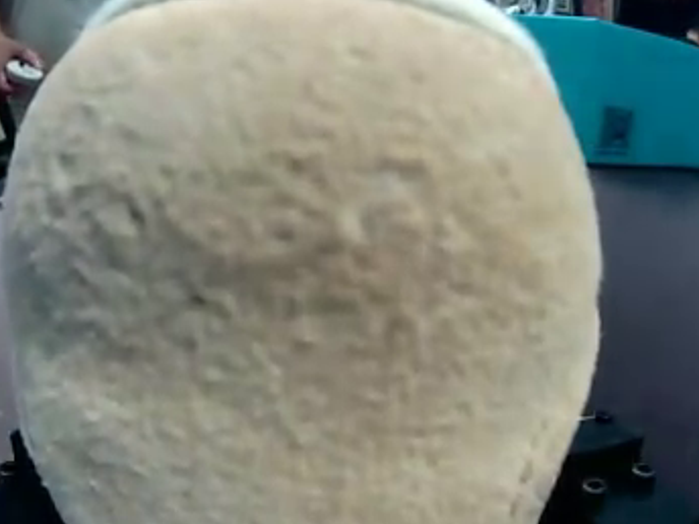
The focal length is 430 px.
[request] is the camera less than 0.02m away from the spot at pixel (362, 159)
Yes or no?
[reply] no
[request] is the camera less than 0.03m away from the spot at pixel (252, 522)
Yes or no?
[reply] no
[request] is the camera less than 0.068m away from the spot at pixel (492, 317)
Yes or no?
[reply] yes
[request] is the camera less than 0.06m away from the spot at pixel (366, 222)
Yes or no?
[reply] yes
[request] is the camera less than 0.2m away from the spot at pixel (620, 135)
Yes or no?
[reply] no
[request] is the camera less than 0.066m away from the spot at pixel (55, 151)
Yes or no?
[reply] yes
